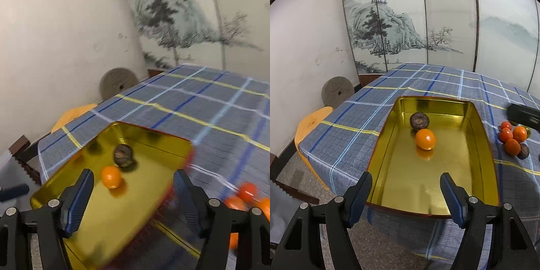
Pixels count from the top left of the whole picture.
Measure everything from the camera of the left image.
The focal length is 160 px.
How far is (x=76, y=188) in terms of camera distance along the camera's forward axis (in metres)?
0.091

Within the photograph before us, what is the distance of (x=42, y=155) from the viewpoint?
381mm

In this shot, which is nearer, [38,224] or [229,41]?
[38,224]

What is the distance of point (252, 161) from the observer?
0.209 m

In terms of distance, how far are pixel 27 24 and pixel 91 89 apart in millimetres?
1002

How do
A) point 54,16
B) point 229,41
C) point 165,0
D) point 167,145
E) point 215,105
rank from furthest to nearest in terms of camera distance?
1. point 54,16
2. point 165,0
3. point 229,41
4. point 215,105
5. point 167,145

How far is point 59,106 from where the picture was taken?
1.465 meters

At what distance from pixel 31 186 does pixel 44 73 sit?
40.65 inches

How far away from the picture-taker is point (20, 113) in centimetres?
124.9

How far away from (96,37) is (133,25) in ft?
1.530

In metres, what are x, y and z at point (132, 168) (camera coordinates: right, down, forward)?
(-0.005, 0.060, 0.274)

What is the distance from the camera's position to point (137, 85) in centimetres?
57.2

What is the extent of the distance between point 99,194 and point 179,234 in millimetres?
145

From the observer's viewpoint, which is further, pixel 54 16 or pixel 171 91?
pixel 54 16

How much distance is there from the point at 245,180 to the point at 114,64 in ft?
5.520

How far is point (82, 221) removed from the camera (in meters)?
0.212

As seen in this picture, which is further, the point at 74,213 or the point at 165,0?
the point at 165,0

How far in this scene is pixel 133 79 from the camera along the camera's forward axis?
1667 millimetres

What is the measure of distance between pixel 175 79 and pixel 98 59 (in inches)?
48.63

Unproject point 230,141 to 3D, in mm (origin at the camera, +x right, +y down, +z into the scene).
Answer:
(179, 14, 255)

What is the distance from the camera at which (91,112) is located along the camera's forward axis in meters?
0.491

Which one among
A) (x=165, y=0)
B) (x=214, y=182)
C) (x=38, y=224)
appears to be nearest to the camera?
(x=38, y=224)

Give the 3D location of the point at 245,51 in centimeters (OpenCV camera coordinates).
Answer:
(67.4, -49.9, 67.4)
